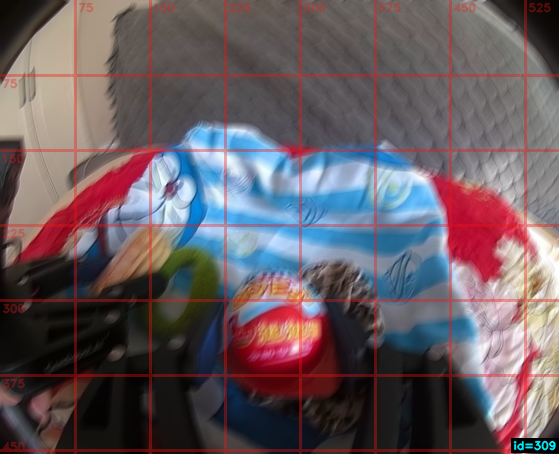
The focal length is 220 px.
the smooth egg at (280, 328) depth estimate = 7.7cm
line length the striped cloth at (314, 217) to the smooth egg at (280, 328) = 14.4cm
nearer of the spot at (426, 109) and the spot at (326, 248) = The spot at (326, 248)
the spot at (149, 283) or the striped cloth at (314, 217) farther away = The striped cloth at (314, 217)
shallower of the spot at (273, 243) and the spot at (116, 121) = The spot at (273, 243)
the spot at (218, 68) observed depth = 35.2cm
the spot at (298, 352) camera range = 7.5cm
